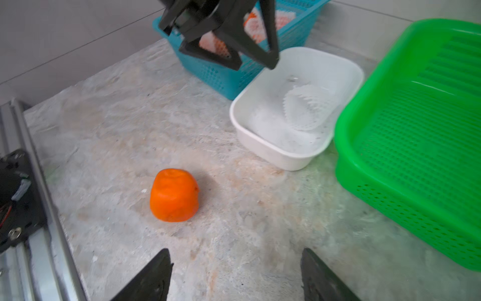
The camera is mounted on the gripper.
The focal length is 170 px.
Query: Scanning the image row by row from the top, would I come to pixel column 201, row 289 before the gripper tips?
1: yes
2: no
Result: 2
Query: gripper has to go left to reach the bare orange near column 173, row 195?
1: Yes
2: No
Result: 1
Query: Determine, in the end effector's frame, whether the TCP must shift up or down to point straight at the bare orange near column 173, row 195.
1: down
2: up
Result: 1
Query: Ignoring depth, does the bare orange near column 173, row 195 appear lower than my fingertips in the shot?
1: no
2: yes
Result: 1
